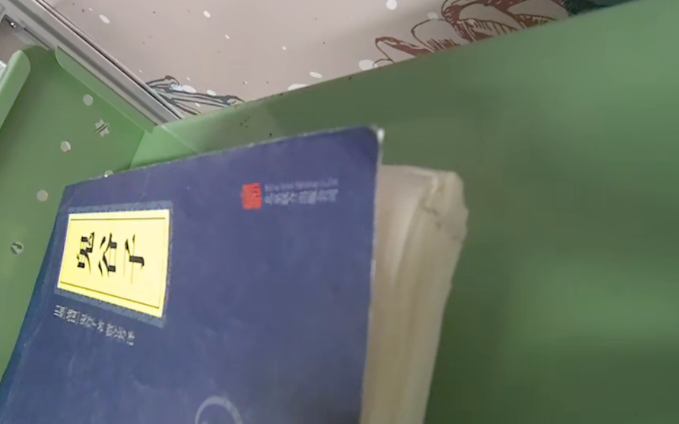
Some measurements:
What is the depth value of pixel (x=298, y=235)? Answer: About 0.127 meters
Range to pixel (x=99, y=335)? Answer: About 0.176 meters
Is the camera closer to pixel (x=230, y=198) than to pixel (x=245, y=423)? Answer yes or no. Answer: No
Distance of pixel (x=198, y=57) from the lens? Answer: About 0.655 meters
Who is nearer to the camera, pixel (x=241, y=234) or pixel (x=468, y=100)? Answer: Pixel (x=241, y=234)
